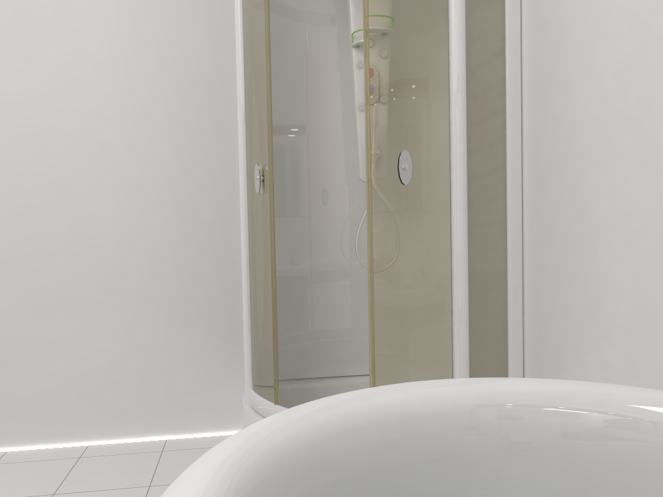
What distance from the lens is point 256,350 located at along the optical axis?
2191 millimetres

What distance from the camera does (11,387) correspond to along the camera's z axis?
2.48m

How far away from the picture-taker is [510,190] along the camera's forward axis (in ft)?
6.07

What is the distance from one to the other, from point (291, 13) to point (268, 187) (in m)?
0.99

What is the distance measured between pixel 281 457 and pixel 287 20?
7.26 feet

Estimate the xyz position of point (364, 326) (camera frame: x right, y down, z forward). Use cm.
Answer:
(16, 36, 268)

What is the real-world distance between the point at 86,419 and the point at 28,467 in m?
0.30

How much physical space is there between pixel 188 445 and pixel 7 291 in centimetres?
102

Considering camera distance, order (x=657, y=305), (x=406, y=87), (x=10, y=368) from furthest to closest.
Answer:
(x=10, y=368) → (x=406, y=87) → (x=657, y=305)

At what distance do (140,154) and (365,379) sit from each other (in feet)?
4.69

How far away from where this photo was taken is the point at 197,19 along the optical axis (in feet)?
8.33

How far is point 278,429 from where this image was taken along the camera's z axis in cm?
84

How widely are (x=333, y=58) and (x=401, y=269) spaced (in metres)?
1.25

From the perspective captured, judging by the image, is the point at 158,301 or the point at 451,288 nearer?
the point at 451,288

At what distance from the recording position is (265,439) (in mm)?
801

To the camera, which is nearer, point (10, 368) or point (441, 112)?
point (441, 112)

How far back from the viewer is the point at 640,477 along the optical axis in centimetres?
93

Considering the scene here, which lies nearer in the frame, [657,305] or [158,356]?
[657,305]

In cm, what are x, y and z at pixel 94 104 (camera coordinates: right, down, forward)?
(-103, -62, 249)

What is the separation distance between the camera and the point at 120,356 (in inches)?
100

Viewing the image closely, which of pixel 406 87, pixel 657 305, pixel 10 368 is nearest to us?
pixel 657 305

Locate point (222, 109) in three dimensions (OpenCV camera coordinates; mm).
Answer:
(-488, -622, 2570)

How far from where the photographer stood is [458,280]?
70.7 inches
